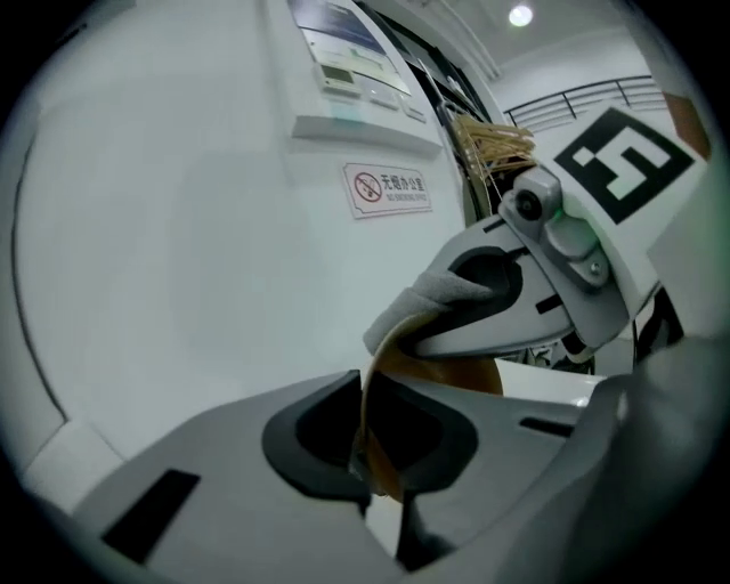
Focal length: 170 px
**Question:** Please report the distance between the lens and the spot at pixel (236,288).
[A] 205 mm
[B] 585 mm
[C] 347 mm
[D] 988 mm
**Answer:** [A] 205 mm

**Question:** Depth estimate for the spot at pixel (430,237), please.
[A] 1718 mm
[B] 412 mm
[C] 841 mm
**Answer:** [B] 412 mm

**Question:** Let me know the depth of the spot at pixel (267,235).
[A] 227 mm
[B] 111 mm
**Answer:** [A] 227 mm

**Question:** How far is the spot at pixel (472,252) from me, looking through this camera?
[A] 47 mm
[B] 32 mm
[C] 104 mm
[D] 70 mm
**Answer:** [C] 104 mm

